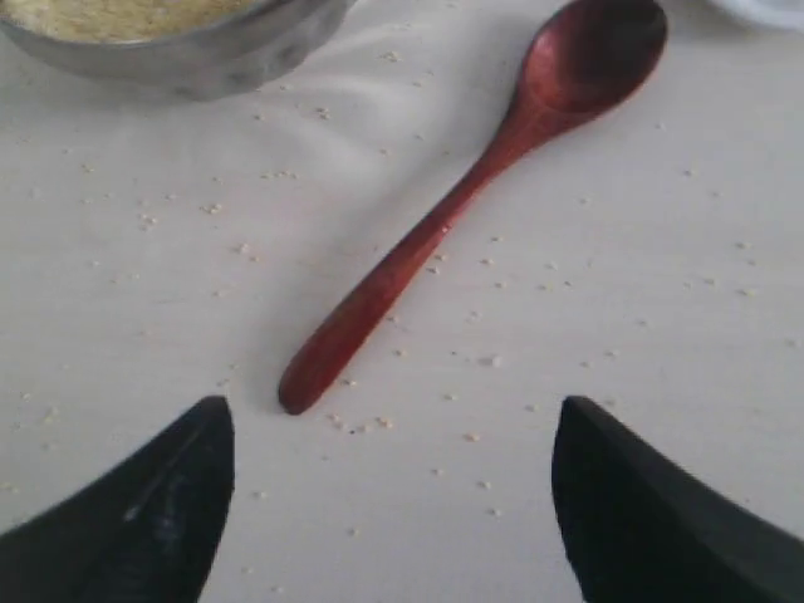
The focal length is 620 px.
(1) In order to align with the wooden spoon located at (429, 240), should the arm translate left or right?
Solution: right
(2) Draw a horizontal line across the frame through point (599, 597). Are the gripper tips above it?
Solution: yes
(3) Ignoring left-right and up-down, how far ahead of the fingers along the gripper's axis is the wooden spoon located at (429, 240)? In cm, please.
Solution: about 9 cm
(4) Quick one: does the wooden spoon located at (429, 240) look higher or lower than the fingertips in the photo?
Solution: higher
